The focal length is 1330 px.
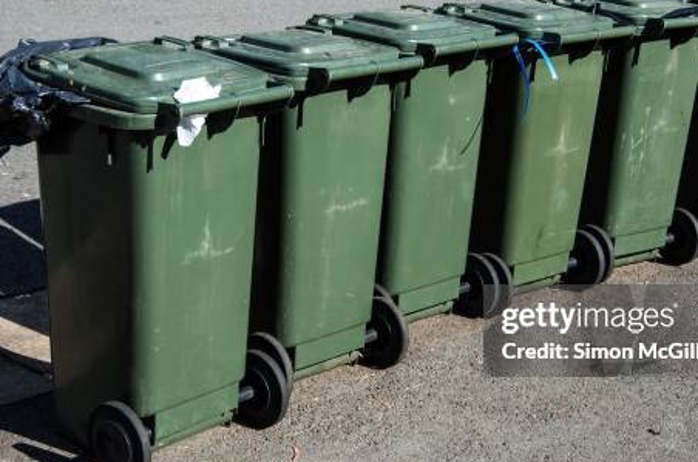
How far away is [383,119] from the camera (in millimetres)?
5622

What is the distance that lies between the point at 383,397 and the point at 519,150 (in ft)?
4.74

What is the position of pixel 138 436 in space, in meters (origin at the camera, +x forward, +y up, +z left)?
(4.87, -0.75, 0.77)

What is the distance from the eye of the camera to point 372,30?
5.97m

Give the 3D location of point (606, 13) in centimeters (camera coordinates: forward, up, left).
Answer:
(690, 114, -135)

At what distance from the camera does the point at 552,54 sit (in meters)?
6.32

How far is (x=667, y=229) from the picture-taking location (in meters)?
7.43

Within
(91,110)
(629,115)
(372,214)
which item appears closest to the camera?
(91,110)

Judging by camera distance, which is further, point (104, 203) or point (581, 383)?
point (581, 383)

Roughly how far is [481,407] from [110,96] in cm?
217

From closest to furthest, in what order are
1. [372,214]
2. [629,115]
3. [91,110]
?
[91,110]
[372,214]
[629,115]

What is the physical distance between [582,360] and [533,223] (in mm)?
750

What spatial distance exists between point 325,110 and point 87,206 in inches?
42.1

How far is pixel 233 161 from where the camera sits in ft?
16.4

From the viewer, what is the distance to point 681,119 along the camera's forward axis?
7.19 meters

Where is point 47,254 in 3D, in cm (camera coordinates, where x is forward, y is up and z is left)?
(510, -9, 115)

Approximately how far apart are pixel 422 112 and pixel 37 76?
1.73 metres

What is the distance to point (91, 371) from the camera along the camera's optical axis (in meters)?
5.07

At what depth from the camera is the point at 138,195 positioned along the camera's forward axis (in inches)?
185

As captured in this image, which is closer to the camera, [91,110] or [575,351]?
[91,110]

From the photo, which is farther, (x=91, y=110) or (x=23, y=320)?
(x=23, y=320)

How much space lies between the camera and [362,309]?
19.0 feet

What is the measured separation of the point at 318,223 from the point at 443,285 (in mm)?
1059
